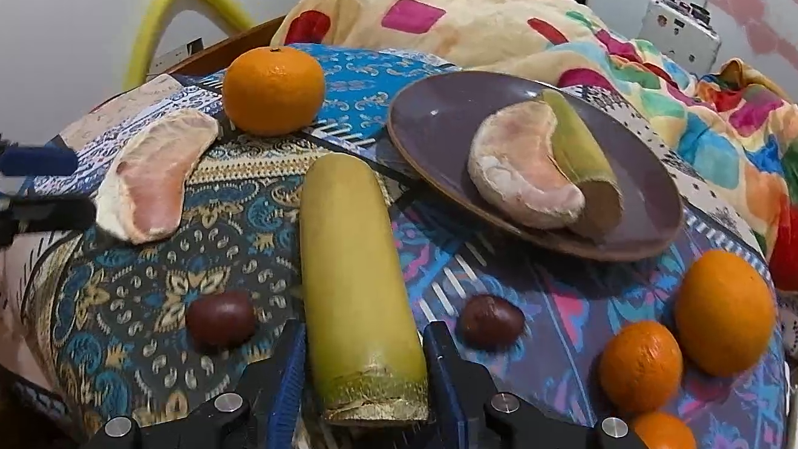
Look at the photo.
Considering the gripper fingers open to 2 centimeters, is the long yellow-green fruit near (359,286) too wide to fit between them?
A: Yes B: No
A
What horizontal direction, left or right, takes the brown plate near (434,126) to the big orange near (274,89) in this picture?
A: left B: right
A
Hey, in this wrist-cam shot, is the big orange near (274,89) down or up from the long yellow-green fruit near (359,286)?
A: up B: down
A
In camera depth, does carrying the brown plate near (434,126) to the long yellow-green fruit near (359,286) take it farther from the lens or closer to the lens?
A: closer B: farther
A
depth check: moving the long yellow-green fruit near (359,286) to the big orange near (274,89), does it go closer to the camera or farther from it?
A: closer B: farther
B
